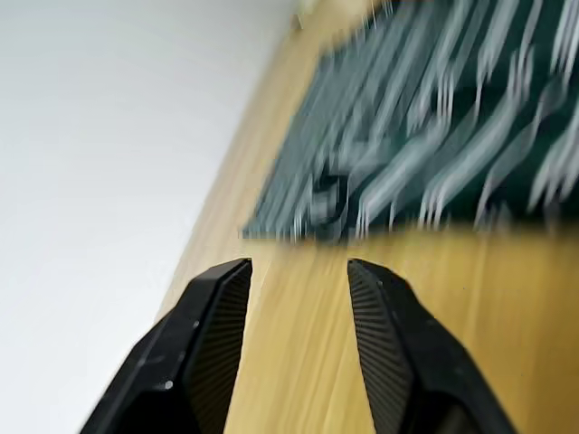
Is point (91, 223) nearer the camera than point (232, 283), or is it the reverse? Answer: Point (232, 283).
Give me the range from the camera to point (71, 371). Answer: 20.9 inches.
distance camera point (196, 318) Answer: 2.4 inches.
